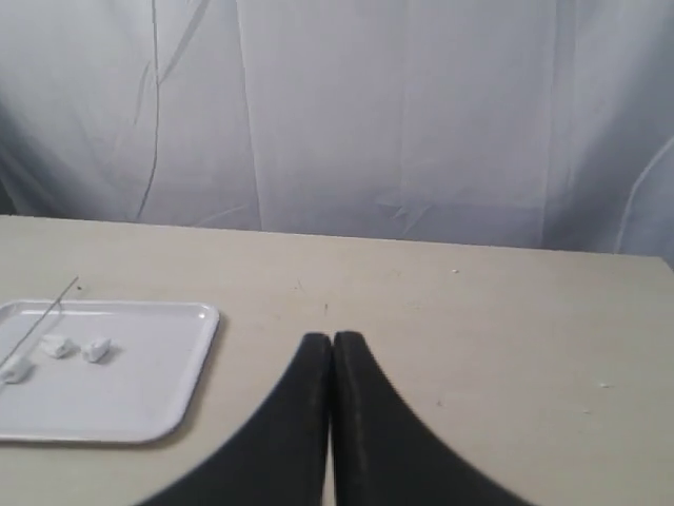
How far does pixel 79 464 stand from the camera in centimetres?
42.5

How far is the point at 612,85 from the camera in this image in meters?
0.706

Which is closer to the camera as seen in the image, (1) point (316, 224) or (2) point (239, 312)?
(2) point (239, 312)

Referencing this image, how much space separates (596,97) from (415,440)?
2.489 feet

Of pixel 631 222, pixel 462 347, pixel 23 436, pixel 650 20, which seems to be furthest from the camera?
pixel 631 222

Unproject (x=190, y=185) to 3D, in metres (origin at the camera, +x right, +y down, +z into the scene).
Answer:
(-0.255, -0.081, 0.909)

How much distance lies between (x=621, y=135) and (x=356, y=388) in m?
0.775

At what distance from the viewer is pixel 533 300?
2.058ft

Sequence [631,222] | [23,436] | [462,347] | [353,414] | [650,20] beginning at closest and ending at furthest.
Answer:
[353,414], [23,436], [462,347], [650,20], [631,222]

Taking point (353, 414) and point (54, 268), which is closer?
point (353, 414)

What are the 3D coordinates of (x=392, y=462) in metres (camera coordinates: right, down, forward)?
(0.007, 0.030, 0.069)

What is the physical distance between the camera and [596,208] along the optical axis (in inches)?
31.23

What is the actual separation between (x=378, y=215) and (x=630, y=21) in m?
0.433

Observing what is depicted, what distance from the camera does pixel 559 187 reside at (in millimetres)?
785

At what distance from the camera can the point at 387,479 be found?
6.4cm

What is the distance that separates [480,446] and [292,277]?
0.317 meters

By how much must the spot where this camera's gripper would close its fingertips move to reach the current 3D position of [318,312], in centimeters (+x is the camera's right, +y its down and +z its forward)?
(-1.9, 6.3, 48.5)

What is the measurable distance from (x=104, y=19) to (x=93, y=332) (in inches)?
19.41

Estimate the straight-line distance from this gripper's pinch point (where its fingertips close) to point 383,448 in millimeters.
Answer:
48

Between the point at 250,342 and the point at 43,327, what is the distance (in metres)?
0.232

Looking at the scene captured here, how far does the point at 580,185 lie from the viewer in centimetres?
77.9

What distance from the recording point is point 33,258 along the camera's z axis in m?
0.715

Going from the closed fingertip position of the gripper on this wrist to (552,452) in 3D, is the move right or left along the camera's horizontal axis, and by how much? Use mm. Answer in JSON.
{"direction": "right", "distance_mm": 180}

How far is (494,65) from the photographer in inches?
28.21

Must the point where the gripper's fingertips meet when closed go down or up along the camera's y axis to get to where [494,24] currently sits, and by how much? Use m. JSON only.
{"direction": "up", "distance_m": 0.304}

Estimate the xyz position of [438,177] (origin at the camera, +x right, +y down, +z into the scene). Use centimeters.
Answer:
(16.1, -8.3, 81.0)
